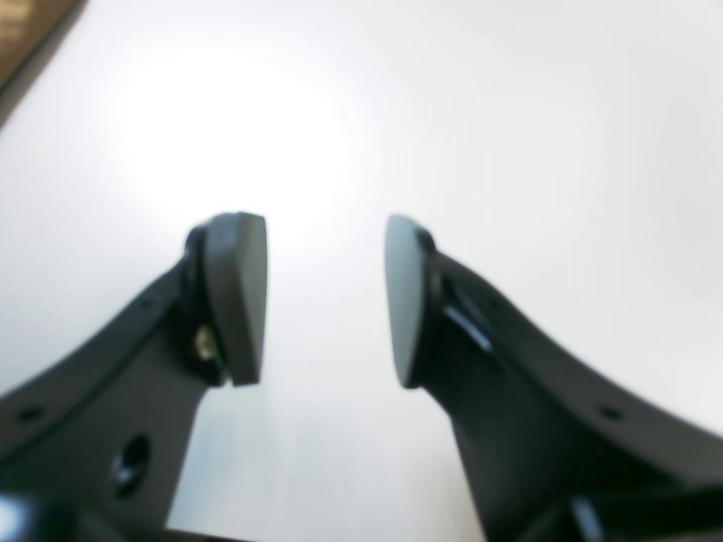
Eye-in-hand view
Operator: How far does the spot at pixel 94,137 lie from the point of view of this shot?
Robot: Roughly 23.3 centimetres.
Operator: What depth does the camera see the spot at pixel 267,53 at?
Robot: 23.4 centimetres from the camera.
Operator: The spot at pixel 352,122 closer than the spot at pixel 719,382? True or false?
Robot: false
